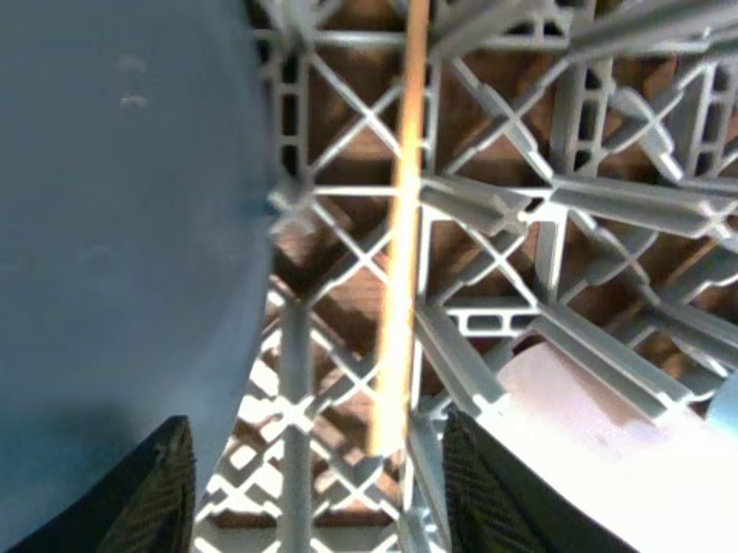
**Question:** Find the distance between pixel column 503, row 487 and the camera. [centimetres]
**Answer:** About 7.1 cm.

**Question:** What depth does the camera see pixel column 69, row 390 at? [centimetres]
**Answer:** About 7.3 cm.

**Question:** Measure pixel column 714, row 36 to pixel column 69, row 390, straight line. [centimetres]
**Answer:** About 23.9 cm.

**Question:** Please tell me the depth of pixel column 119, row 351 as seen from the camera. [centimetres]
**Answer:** About 8.3 cm.

